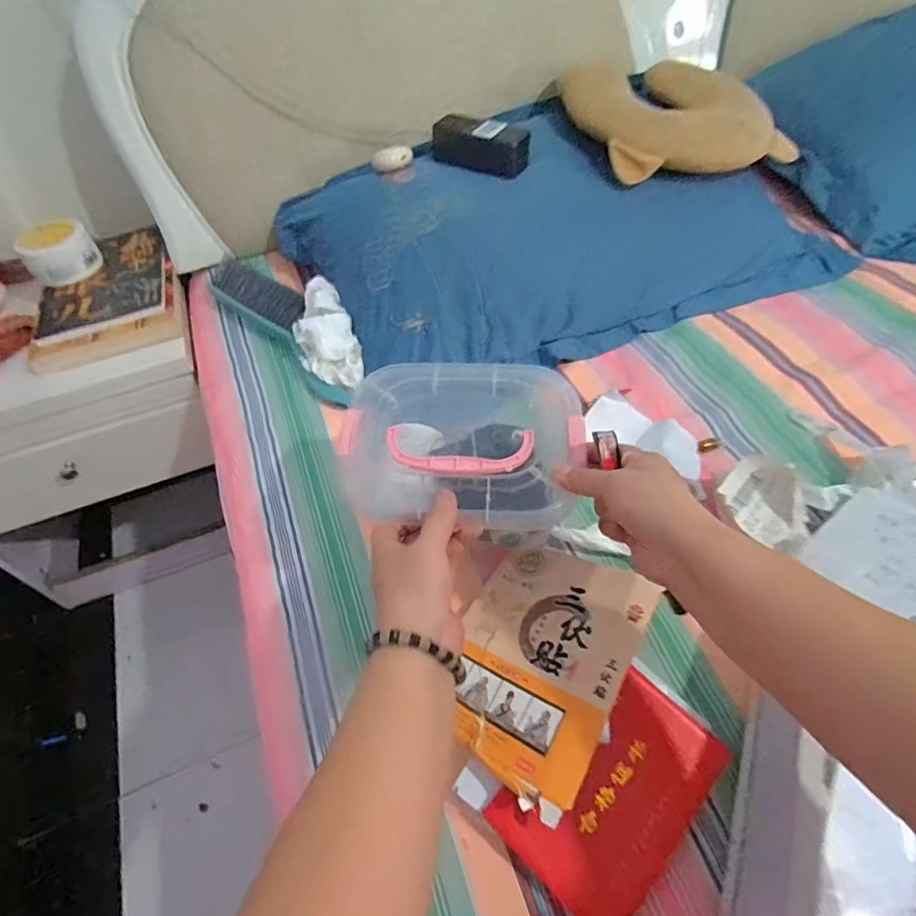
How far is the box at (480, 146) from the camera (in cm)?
75.2
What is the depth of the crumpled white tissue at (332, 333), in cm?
67.9
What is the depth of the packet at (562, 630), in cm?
45.7
